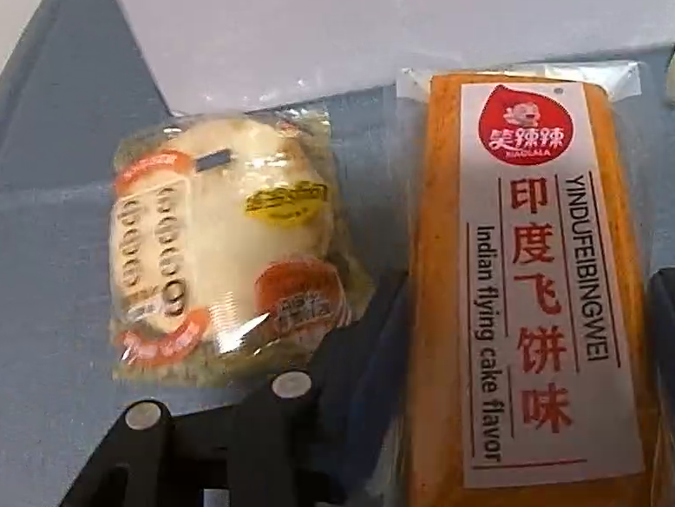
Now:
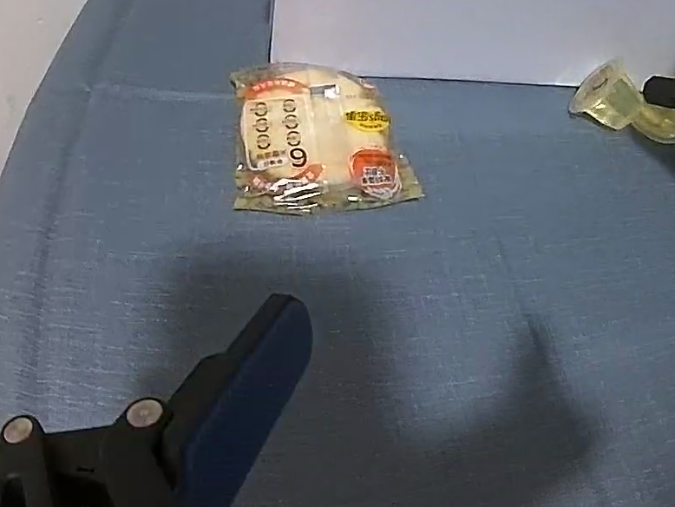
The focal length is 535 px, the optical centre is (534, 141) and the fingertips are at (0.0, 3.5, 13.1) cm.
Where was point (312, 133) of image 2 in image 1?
[198, 246]
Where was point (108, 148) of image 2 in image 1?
out of view
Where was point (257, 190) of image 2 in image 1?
[131, 358]
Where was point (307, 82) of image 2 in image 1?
[194, 151]
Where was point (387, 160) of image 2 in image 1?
[319, 275]
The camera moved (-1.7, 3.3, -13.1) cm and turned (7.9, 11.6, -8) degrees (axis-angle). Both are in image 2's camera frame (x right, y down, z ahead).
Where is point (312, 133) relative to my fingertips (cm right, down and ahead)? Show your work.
Same point in image 1: (198, 246)
Lens distortion: too large to triangulate
Depth: about 22.6 cm
Right of the camera: about -10.0 cm
Down from the camera: about -0.4 cm
From the fingertips = (right, down, depth) - fingertips = (-10.0, -0.4, 22.6) - (0.0, 3.5, 13.1) = (-10.0, -3.9, 9.5) cm
Between the fingers? no
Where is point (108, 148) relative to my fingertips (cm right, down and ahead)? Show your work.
Same point in image 1: out of view, so can't triangulate
Depth: about 19.1 cm
Right of the camera: about -20.0 cm
Down from the camera: about 0.3 cm
From the fingertips = (right, down, depth) - fingertips = (-20.0, 0.3, 19.1) - (0.0, 3.5, 13.1) = (-20.0, -3.2, 6.0) cm
Between the fingers? no
